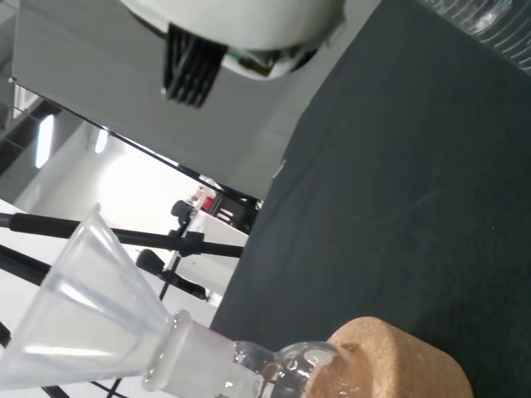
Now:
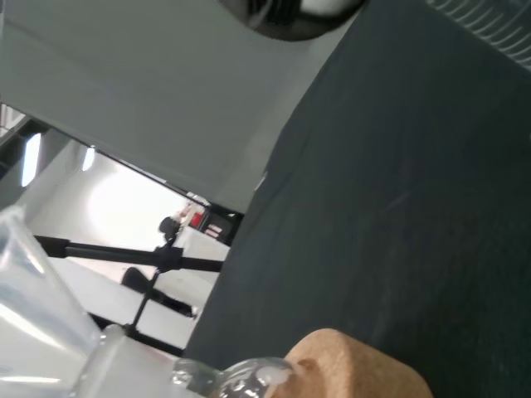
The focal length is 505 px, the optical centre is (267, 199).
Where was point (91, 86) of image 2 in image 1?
[107, 70]
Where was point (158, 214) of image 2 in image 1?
[169, 197]
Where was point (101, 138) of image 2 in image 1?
[117, 122]
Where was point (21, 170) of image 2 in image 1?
[35, 151]
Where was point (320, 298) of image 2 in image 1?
[350, 286]
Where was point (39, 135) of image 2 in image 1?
[52, 116]
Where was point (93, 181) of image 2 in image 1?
[105, 162]
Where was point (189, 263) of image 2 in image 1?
[211, 248]
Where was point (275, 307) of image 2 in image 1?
[302, 292]
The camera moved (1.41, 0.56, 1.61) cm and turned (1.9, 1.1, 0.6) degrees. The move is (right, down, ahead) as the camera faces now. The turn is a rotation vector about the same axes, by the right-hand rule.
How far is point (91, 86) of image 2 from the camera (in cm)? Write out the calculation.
In image 1: (107, 70)
Lens distortion: small
Corrected for the turn = (107, 70) rotated by (-1.9, -1.1, -0.6) degrees = (96, 89)
Parallax in x = 96 - 91 = 5 px, too small to triangulate
Estimated depth ~ 187.6 cm
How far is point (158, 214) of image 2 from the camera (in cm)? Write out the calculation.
In image 1: (169, 197)
Lens distortion: small
Corrected for the turn = (169, 197) rotated by (-1.9, -1.1, -0.6) degrees = (159, 215)
Parallax in x = 159 - 158 = 1 px, too small to triangulate
Estimated depth ~ 568.6 cm
